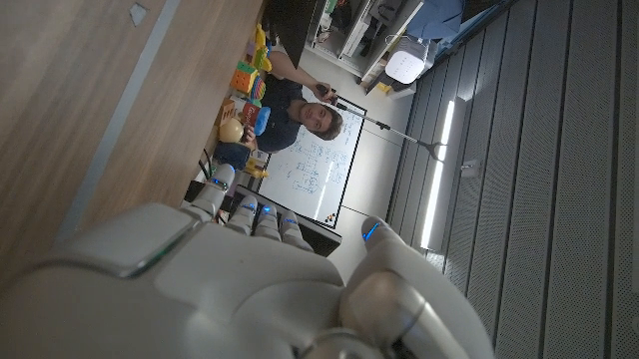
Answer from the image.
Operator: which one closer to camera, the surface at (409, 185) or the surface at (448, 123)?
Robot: Between the surface at (409, 185) and the surface at (448, 123), the lens is nearest to the surface at (448, 123).
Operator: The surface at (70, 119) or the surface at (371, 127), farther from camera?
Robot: Ranking the surface at (70, 119) and the surface at (371, 127) by depth, the farther comes out as the surface at (371, 127).
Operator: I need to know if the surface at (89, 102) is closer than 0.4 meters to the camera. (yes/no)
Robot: Yes
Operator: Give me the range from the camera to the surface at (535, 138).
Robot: From the viewpoint of this photo, the surface at (535, 138) is 1.22 meters away.
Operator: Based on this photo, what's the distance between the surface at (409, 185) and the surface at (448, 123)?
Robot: The surface at (409, 185) and the surface at (448, 123) are 0.60 meters apart.
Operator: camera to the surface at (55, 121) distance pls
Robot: The camera sees the surface at (55, 121) at a depth of 0.14 meters.
